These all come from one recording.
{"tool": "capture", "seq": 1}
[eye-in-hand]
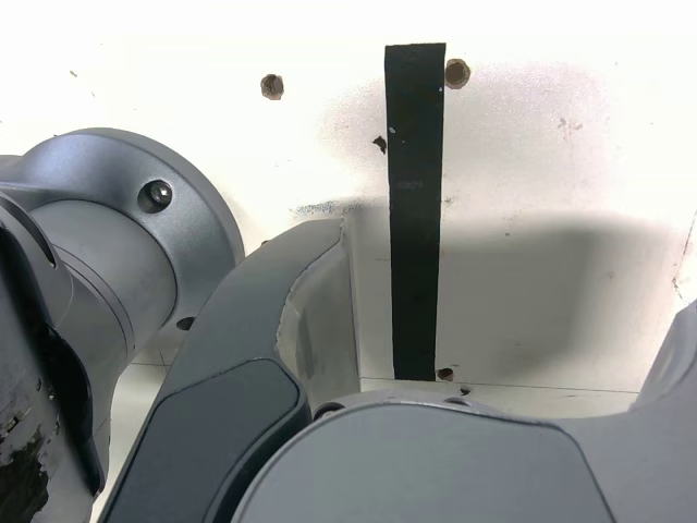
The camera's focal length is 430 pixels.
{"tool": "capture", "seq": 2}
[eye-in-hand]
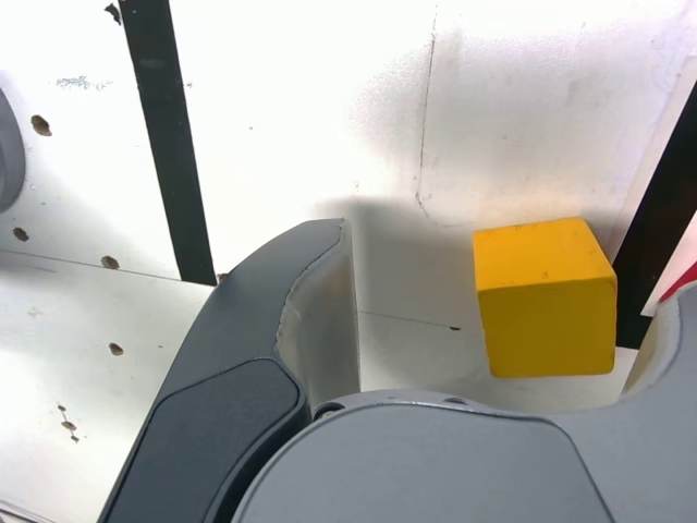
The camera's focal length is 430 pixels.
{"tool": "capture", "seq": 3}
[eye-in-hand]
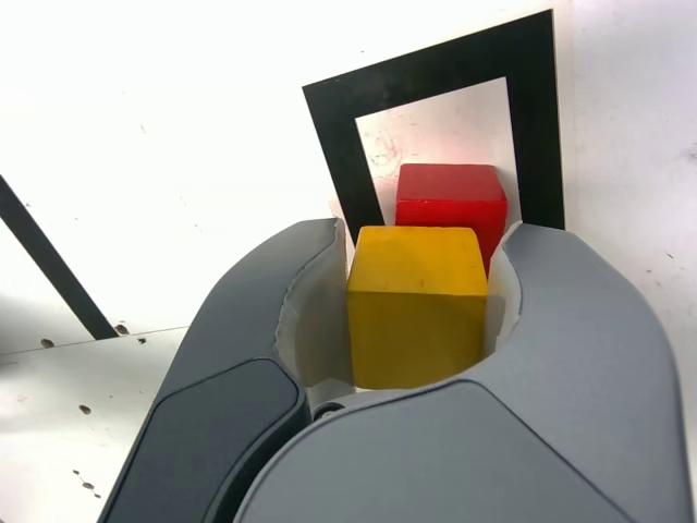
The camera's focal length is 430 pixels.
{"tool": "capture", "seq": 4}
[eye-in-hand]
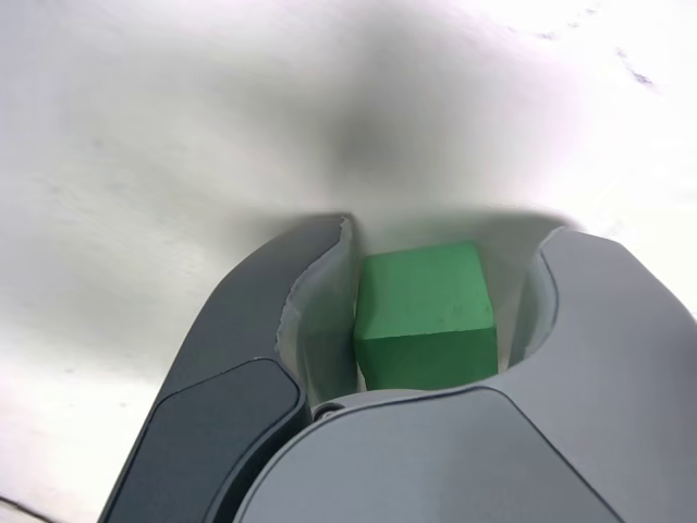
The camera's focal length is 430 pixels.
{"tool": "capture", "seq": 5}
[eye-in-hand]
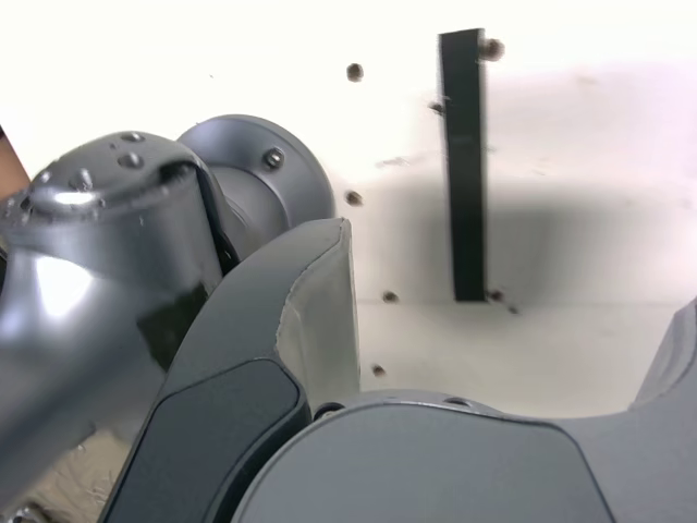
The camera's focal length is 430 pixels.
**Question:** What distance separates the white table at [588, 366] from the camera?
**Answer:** The distance between the lens and the white table at [588, 366] is 268 mm.

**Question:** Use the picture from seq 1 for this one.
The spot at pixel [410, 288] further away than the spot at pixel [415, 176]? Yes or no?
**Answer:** yes

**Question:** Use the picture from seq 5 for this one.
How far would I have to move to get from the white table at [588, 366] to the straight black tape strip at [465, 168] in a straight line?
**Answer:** Between the white table at [588, 366] and the straight black tape strip at [465, 168], the distance is 155 mm.

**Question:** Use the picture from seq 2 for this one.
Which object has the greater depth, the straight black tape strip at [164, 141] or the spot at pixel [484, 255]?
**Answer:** From the camera's viewpoint, the farther of the straight black tape strip at [164, 141] and the spot at pixel [484, 255] is the straight black tape strip at [164, 141].

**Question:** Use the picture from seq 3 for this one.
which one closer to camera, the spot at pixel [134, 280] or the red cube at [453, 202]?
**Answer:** Comparing the spot at pixel [134, 280] with the red cube at [453, 202], the nearer to the camera is the red cube at [453, 202].

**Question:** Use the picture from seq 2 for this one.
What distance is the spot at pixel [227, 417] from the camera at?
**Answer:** Along the camera's viewing axis, the spot at pixel [227, 417] is 67 mm out.

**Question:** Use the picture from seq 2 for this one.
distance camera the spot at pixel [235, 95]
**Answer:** The spot at pixel [235, 95] is at a depth of 159 mm.

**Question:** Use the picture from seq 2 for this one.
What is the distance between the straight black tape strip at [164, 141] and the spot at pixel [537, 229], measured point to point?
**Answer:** The straight black tape strip at [164, 141] and the spot at pixel [537, 229] sit about 151 mm from each other.

